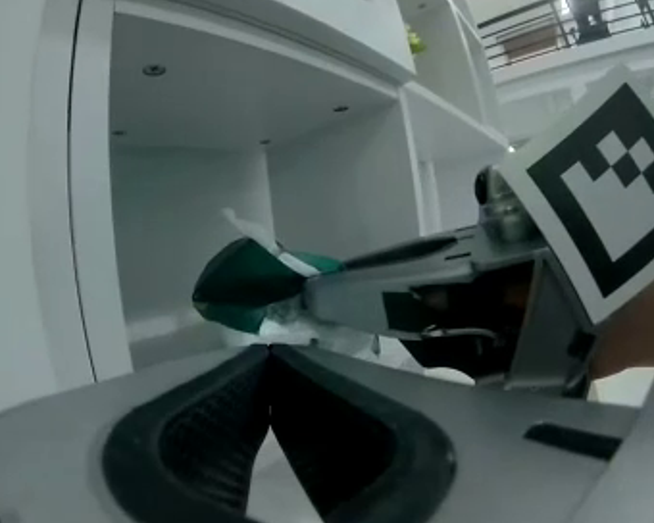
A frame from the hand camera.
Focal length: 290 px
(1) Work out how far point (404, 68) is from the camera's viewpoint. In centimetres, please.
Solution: 23.4 centimetres
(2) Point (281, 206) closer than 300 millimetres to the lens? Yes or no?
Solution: No
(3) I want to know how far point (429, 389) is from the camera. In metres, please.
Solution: 0.083 metres
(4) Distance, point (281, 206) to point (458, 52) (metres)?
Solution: 0.532 metres
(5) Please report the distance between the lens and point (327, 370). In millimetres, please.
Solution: 96 millimetres
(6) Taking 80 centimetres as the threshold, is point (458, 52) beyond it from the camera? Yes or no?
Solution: No
